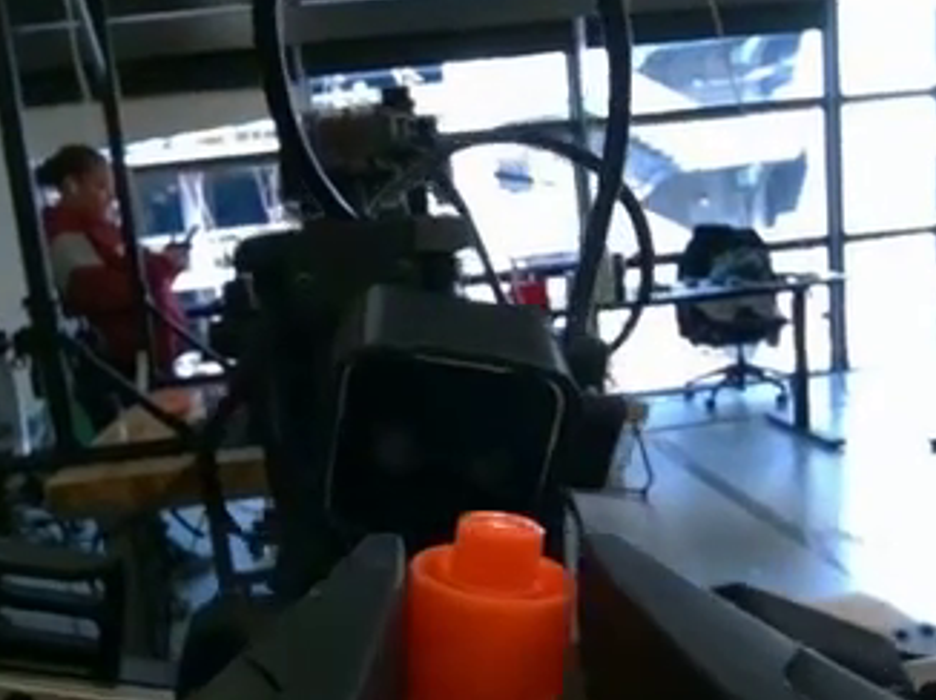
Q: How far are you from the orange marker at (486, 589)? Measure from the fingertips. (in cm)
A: Close to 1.2 centimetres.
